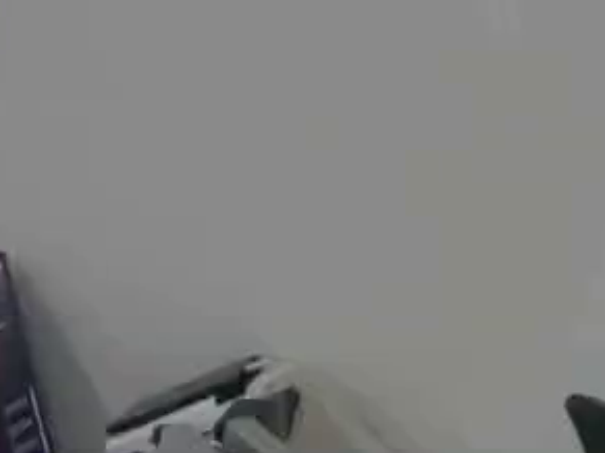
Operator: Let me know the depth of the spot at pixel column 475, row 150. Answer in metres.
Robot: 0.619 m
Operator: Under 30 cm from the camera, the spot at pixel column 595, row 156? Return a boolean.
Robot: False
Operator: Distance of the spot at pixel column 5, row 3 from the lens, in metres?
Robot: 0.746 m
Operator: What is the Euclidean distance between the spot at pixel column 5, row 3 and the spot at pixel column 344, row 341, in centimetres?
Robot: 48.8 cm
